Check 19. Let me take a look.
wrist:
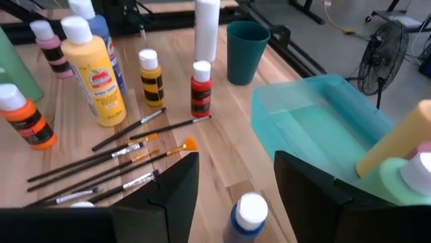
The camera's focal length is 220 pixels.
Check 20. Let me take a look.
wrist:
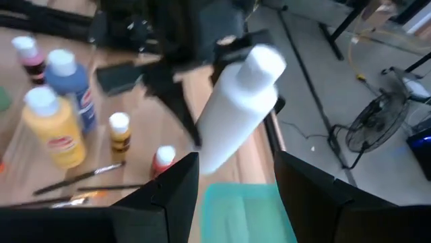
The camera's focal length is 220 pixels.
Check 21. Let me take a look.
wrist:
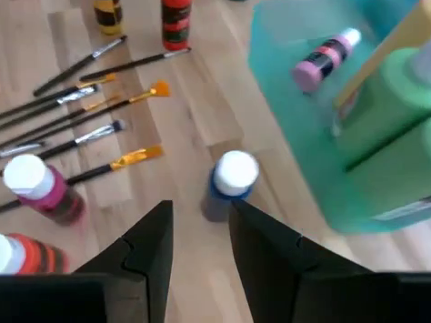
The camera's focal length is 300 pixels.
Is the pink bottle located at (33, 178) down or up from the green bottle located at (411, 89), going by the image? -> down
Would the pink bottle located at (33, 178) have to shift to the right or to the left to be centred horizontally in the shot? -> right
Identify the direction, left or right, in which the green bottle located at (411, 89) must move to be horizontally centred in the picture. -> left
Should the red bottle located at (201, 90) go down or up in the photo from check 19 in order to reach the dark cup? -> up
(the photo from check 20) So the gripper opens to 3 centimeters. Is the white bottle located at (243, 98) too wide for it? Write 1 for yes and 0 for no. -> 1
